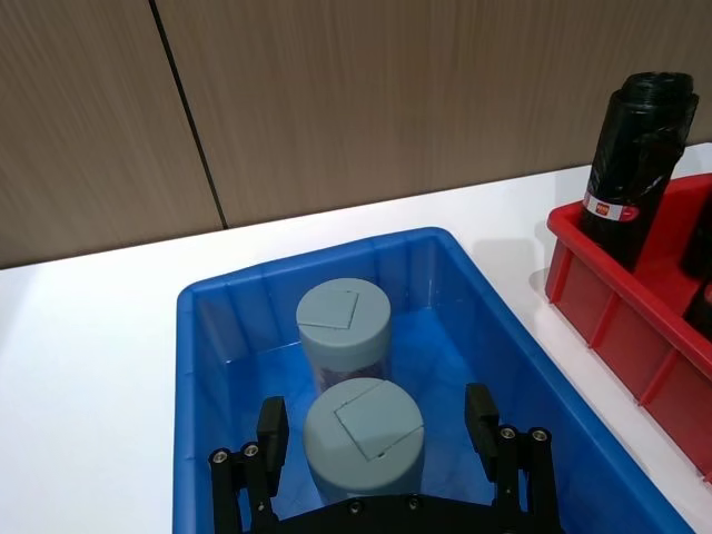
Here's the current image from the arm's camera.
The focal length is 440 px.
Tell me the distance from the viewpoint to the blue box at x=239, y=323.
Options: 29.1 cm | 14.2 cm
29.1 cm
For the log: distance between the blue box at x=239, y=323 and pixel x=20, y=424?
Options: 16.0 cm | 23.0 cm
16.0 cm
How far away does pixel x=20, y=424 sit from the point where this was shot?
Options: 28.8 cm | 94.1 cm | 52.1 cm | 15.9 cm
28.8 cm
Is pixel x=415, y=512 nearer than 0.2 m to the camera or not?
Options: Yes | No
Yes
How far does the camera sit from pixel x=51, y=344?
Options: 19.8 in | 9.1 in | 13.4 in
13.4 in
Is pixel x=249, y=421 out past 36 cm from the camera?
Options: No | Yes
No
